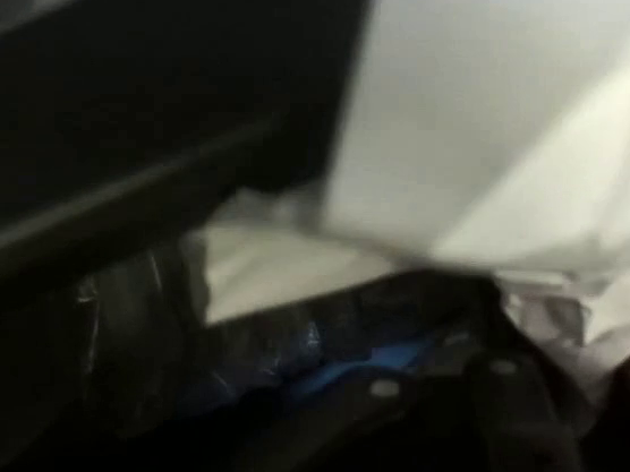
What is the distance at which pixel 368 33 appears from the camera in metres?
0.07

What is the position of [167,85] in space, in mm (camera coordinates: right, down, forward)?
(-13, -13, 74)

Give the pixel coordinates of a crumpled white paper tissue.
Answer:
(551, 87)

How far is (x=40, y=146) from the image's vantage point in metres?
0.07

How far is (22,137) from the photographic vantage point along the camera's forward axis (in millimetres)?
76

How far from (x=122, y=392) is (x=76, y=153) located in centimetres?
33.7

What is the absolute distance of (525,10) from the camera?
0.237ft

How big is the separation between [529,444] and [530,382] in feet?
0.06

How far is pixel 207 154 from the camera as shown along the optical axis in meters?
0.07

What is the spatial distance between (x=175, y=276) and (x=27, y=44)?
0.37 metres

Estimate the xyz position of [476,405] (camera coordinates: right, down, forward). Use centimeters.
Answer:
(2.1, 2.2, 10.7)

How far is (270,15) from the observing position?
0.07 metres

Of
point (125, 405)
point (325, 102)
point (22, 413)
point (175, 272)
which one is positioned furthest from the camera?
point (175, 272)

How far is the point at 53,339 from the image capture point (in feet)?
1.14

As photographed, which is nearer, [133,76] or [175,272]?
[133,76]

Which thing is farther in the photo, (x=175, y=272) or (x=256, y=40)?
(x=175, y=272)

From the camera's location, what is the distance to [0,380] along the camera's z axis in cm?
31.7

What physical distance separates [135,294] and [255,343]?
85 millimetres
